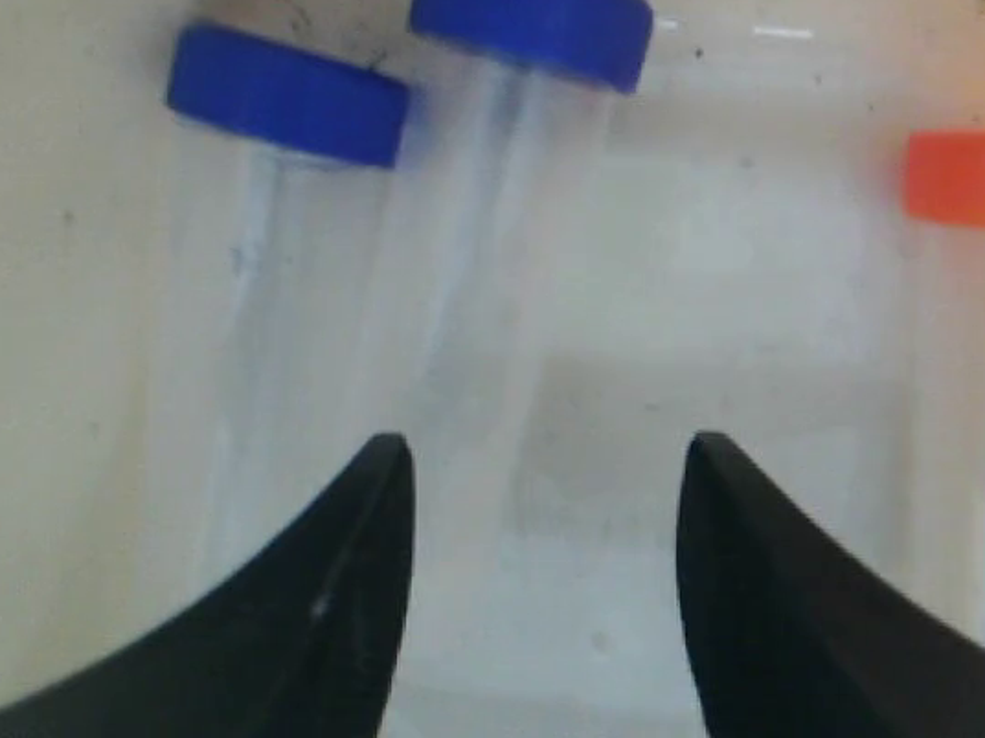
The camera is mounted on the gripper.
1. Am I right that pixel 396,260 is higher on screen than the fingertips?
yes
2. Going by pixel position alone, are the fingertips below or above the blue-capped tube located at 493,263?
below
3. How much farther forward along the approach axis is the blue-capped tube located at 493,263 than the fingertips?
approximately 3.9 cm
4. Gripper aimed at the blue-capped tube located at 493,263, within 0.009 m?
no
